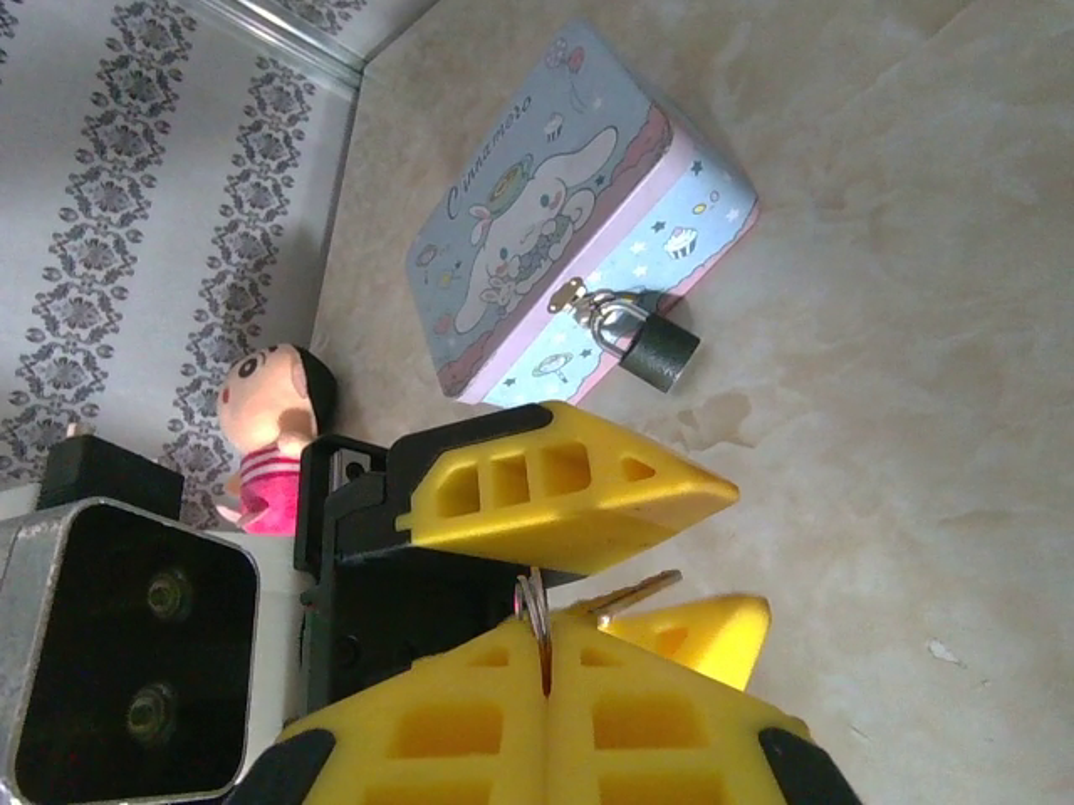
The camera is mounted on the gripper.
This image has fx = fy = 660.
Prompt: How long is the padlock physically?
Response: 2.0 inches

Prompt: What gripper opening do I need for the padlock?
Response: 1.1 inches

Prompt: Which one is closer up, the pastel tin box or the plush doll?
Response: the pastel tin box

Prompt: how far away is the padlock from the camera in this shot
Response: 12.5 inches

